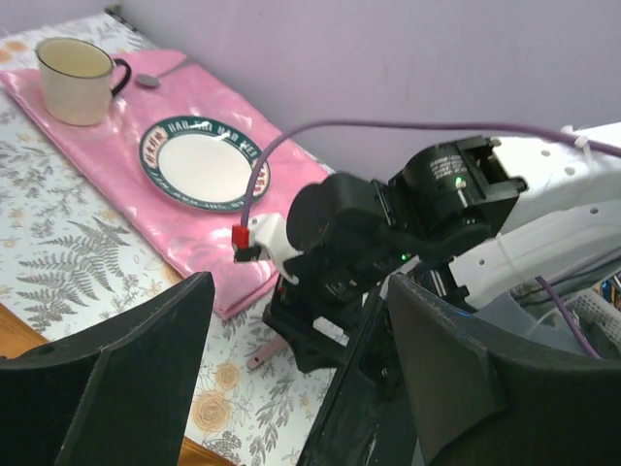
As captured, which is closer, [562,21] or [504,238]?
[504,238]

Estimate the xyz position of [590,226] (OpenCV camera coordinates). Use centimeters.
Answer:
(28.9, -1.0, 37.8)

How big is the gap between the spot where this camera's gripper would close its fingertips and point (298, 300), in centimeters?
22.8

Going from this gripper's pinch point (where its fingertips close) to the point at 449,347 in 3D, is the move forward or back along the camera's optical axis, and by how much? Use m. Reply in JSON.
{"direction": "back", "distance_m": 0.061}

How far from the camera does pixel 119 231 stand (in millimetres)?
482

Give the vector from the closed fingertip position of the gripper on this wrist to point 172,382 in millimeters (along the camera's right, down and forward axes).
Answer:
(-35, 23, -44)

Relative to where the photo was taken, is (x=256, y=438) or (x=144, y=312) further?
(x=256, y=438)

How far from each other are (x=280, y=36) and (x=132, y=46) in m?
0.290

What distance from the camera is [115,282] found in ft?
1.452

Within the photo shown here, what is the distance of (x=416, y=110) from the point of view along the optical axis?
652mm

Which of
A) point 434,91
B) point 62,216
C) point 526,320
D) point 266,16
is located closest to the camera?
point 62,216

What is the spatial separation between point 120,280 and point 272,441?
0.825 feet

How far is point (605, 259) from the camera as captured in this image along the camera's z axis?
0.641 meters

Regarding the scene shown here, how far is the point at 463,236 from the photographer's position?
11.15 inches

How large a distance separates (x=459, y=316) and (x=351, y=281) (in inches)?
10.09

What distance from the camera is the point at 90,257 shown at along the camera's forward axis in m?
0.447

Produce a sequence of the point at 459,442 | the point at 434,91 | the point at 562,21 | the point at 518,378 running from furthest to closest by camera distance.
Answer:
the point at 434,91 > the point at 562,21 > the point at 459,442 > the point at 518,378

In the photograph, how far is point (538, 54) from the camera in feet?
1.764

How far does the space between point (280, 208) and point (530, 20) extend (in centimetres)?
44.1

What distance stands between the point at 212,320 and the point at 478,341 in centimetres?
41.7

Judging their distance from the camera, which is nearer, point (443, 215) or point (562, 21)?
point (443, 215)

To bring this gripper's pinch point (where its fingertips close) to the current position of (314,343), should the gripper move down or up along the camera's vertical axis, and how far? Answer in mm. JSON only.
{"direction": "down", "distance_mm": 87}

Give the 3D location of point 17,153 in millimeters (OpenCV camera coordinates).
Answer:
(-369, -107, 486)

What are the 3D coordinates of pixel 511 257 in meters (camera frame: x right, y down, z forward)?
(0.231, 0.023, 0.418)

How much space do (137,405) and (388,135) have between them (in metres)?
0.684

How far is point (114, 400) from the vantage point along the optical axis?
0.074 m

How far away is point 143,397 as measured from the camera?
0.087m
